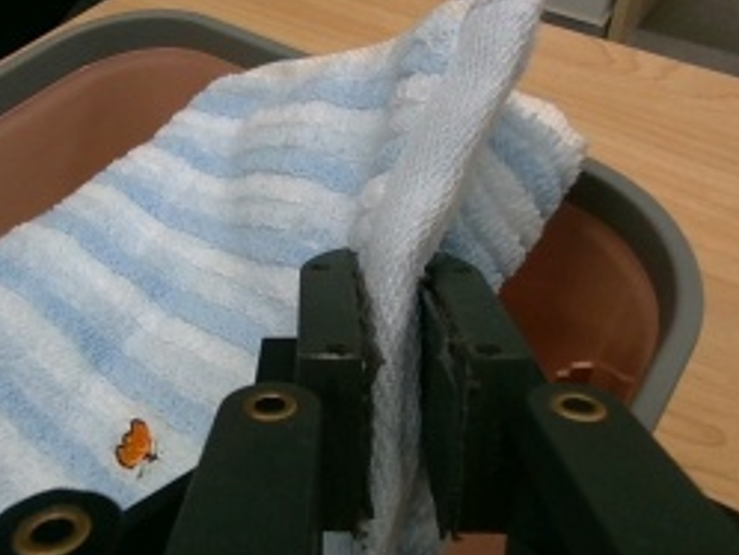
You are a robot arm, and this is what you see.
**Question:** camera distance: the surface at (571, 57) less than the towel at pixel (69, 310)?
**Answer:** no

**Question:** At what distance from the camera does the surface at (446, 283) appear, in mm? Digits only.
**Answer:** 93

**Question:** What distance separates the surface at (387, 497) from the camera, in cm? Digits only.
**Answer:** 8.7

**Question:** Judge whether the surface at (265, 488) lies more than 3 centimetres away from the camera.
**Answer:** yes

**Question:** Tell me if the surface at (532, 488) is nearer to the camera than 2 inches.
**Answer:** no

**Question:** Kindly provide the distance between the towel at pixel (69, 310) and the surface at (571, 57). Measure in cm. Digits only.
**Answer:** 28.2

